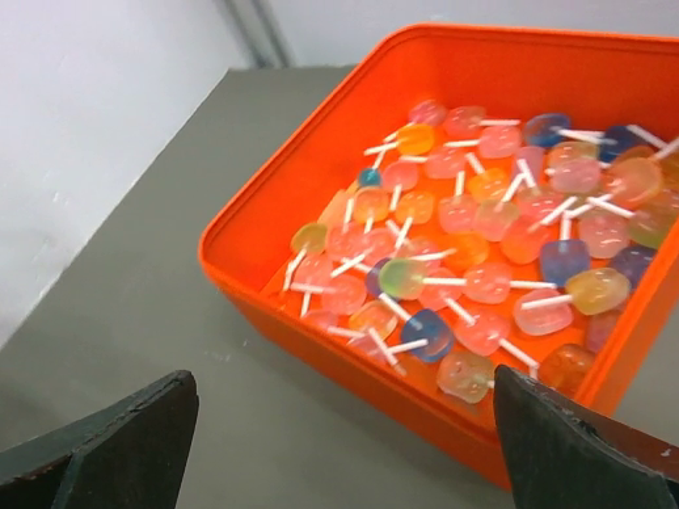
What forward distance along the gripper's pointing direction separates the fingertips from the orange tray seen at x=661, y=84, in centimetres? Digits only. 14.3
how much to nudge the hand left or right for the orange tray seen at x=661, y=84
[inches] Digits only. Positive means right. 5.5
